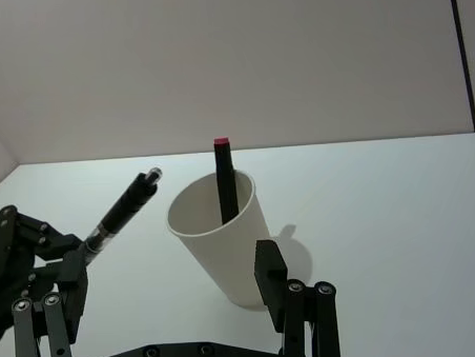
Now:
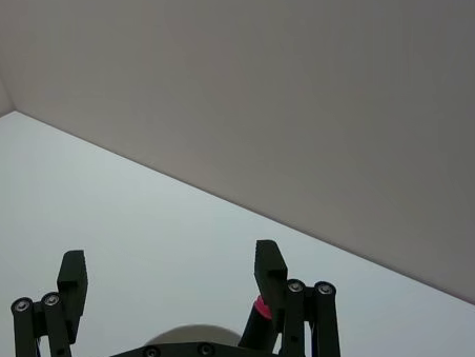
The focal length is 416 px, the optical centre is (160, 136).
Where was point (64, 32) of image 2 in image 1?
[50, 81]
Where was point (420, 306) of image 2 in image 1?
[337, 156]
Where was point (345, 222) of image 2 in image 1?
[279, 129]
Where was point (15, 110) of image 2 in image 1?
[20, 164]
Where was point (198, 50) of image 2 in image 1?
[149, 54]
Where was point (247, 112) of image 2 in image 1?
[194, 82]
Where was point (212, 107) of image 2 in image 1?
[172, 90]
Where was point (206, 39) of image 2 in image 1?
[152, 45]
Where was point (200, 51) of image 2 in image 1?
[151, 54]
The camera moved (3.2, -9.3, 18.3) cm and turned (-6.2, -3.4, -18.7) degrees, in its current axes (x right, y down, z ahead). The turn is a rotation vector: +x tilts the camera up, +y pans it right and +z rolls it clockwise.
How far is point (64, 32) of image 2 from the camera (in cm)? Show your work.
In image 1: (50, 81)
Lens distortion: small
With the camera's turn undone = (50, 81) rotated by (6.2, 3.4, 18.7) degrees = (104, 7)
Disparity in x = 104 - 64 = 40 px
Pixels from centre = 104 - 160 = -56 px
Depth = (focal length * move right - pixels from centre * move ahead) / disparity = (416 * 3.2 - (-56) * 18.3) / 40 = (1331.2 - (-1024.8)) / 40 = 2356 / 40 = 58.9 cm
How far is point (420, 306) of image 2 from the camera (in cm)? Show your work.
In image 1: (337, 156)
Lens distortion: small
With the camera's turn undone = (337, 156) rotated by (6.2, 3.4, 18.7) degrees = (356, 173)
Disparity in y = 173 - 306 = -133 px
Pixels from centre = 173 - 136 = 37 px
Depth = (focal length * move down - pixels from centre * move ahead) / disparity = (416 * (-9.3) - 37 * 18.3) / (-133) = (-3868.8 - 677.1) / (-133) = -4545.9 / (-133) = 34.2 cm
